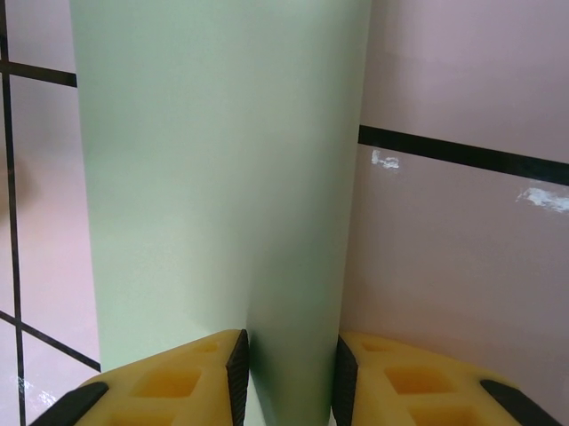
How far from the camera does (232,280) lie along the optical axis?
97 millimetres

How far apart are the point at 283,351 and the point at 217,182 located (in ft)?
0.157

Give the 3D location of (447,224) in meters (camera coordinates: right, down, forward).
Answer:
(0.035, 0.002, 0.075)

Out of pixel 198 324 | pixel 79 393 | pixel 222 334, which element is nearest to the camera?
pixel 79 393

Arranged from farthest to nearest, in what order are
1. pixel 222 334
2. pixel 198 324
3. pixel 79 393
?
pixel 198 324 > pixel 222 334 > pixel 79 393

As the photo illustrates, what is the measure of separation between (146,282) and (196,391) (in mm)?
58

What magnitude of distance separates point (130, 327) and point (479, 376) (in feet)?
0.342

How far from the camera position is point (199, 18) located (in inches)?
3.33

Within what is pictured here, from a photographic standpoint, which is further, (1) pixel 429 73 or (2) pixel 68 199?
(2) pixel 68 199

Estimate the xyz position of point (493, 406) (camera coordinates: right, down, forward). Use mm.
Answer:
(33, 30, 55)

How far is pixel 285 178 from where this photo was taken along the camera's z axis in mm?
83

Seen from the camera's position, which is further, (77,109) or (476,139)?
(77,109)

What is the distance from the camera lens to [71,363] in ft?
0.448

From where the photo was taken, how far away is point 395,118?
0.244 feet

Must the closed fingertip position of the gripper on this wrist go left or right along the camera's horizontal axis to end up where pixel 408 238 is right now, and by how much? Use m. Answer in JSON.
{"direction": "right", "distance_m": 0.026}

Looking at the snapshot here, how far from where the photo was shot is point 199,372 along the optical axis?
6.8 cm

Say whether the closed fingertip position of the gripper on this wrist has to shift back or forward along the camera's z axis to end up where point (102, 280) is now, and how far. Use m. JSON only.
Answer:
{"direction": "forward", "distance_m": 0.027}

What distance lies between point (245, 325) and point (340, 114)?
6.1 centimetres

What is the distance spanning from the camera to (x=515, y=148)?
2.65 inches

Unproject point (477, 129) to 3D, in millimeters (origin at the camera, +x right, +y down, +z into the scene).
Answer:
(38, -17, 69)

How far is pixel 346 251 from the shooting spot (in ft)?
0.276

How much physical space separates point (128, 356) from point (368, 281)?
0.298 ft

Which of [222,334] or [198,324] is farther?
[198,324]

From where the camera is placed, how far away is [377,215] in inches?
3.15

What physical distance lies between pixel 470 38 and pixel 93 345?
0.486 feet

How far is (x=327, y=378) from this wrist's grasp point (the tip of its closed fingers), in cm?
1.2

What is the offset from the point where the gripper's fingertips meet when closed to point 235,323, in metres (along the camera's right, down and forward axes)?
(-0.016, -0.004, 0.007)
